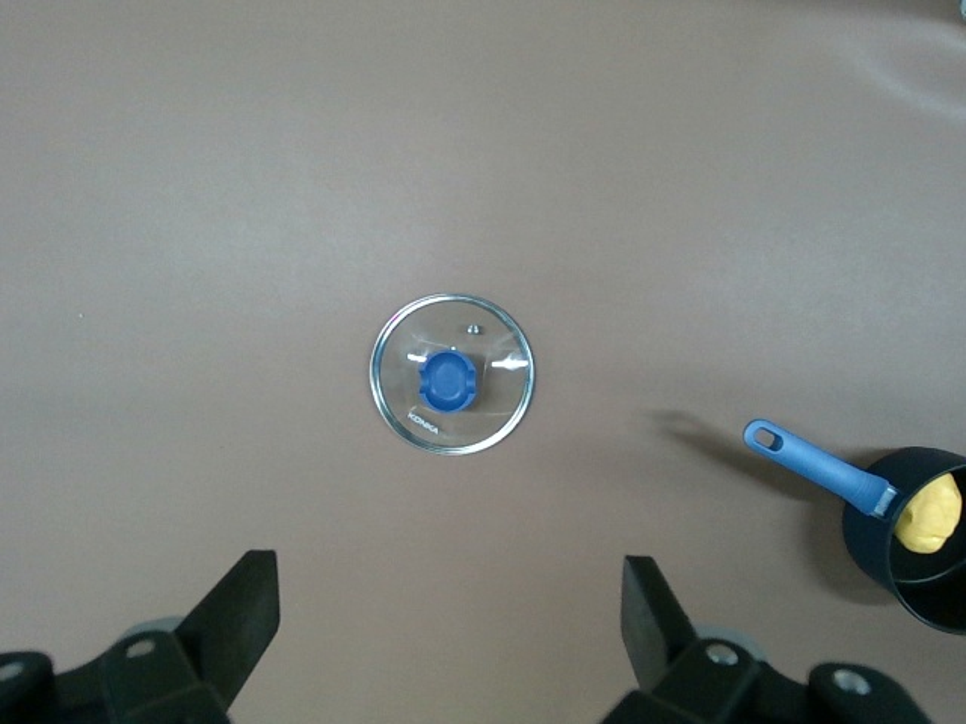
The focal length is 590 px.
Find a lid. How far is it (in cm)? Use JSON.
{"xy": [452, 374], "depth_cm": 56.9}
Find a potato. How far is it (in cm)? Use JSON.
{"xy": [927, 515], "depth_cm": 56.4}
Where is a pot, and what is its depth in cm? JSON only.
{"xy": [883, 549], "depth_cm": 55.3}
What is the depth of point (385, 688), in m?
0.67
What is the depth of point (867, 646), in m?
0.65
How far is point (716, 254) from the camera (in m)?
0.61
